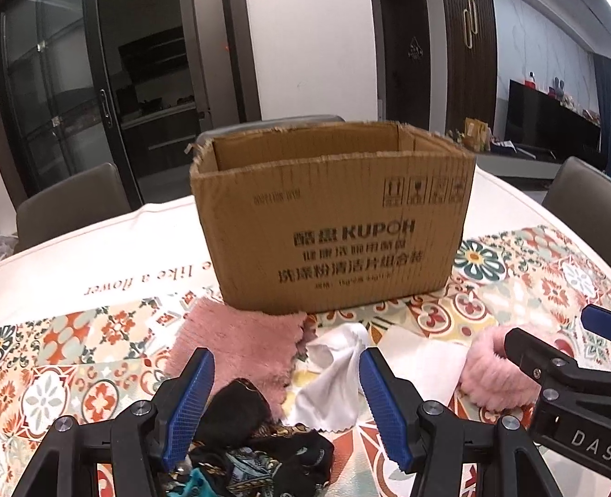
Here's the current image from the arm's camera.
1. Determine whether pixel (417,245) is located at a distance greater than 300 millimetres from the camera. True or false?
false
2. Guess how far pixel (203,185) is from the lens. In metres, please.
0.180
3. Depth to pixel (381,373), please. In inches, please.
3.7
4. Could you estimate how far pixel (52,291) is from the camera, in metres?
0.329
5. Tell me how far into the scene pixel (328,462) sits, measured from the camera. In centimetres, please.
14.3
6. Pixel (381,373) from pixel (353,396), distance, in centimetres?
11.1
